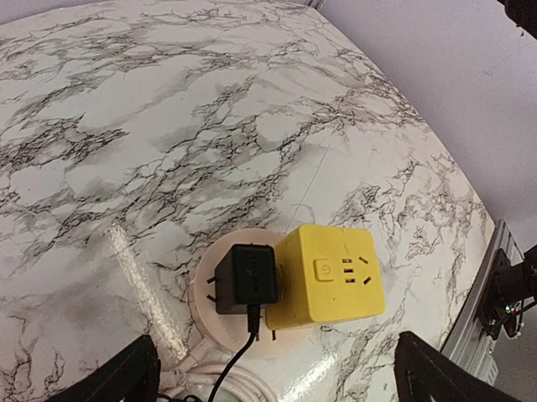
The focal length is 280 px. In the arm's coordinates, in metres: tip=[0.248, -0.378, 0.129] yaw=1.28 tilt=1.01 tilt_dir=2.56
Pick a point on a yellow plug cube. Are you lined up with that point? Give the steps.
Yellow plug cube: at (329, 271)
Where the gripper would land if lowered straight down: (211, 352)
Gap right in the picture ≈ 0.047 m
Gap up in the picture ≈ 0.045 m
Picture right, in the arm's axes = (cos(yaw), sin(yaw)) = (cos(1.28), sin(1.28)) = (0.287, 0.958)
Picture up, in the arm's axes = (-sin(yaw), cos(yaw)) = (-0.958, 0.287)
Move = gap right · picture right + gap up · picture up = 0.047 · (0.287, 0.958) + 0.045 · (-0.958, 0.287) = (-0.030, 0.058) m
New position = tip + move = (0.248, -0.378) + (-0.030, 0.058) = (0.218, -0.320) m
Distance to move = √((-0.030)² + 0.058²) = 0.065 m
Lined up (within 0.02 m)? 0.065 ≥ 0.02, so no
